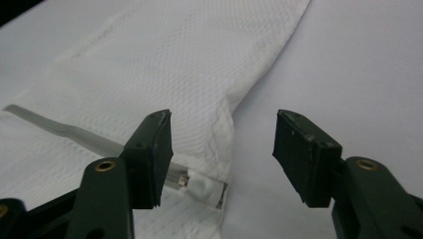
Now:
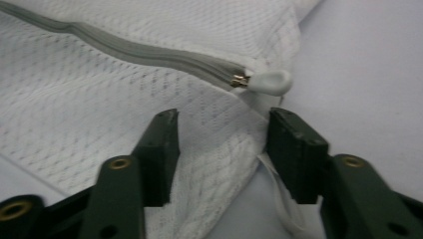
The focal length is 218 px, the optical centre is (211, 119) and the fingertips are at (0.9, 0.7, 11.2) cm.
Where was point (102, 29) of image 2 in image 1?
[90, 131]
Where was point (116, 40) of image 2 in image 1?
[100, 140]
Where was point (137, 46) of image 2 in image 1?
[114, 144]
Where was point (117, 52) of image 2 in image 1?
[101, 150]
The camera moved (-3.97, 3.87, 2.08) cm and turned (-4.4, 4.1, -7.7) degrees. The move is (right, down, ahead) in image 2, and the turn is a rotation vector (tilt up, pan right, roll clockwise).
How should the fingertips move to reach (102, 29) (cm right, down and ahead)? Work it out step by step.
Match in image 1: (90, 131)
Lens distortion: small
With the camera's turn undone = (90, 131) rotated by (4.4, -4.1, 7.7) degrees = (69, 96)
Shift in y = 96 - 29 = 67 px
Pixels from centre = 96 - 119 = -23 px
Depth = (focal length * move down - pixels from centre * move ahead) / shift = (218 * 3.87 - (-23) * 2.08) / 67 = (843.66 - (-47.84)) / 67 = 891.5 / 67 = 13.3 cm
Right of the camera = (x - centre x) * depth / focal length = (102 - 211) * 13.3 / 218 = -6.7 cm
Down from the camera = (y - centre y) * depth / focal length = (29 - 119) * 13.3 / 218 = -5.5 cm
From the fingertips = (right, down, depth) - fingertips = (-6.7, -5.5, 13.3) - (0.9, 0.7, 11.2) = (-7.6, -6.2, 2.1) cm
Between the fingers? no
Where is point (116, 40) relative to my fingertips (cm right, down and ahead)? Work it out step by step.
Match in image 1: (100, 140)
Lens distortion: small
With the camera's turn undone = (100, 140) rotated by (4.4, -4.1, 7.7) degrees = (79, 107)
Shift in y = 107 - 40 = 67 px
Pixels from centre = 107 - 119 = -12 px
Depth = (focal length * move down - pixels from centre * move ahead) / shift = (218 * 3.87 - (-12) * 2.08) / 67 = (843.66 - (-24.96)) / 67 = 868.62 / 67 = 13.0 cm
Right of the camera = (x - centre x) * depth / focal length = (116 - 211) * 13.0 / 218 = -5.7 cm
Down from the camera = (y - centre y) * depth / focal length = (40 - 119) * 13.0 / 218 = -4.7 cm
From the fingertips = (right, down, depth) - fingertips = (-5.7, -4.7, 13.0) - (0.9, 0.7, 11.2) = (-6.6, -5.4, 1.8) cm
Between the fingers? no
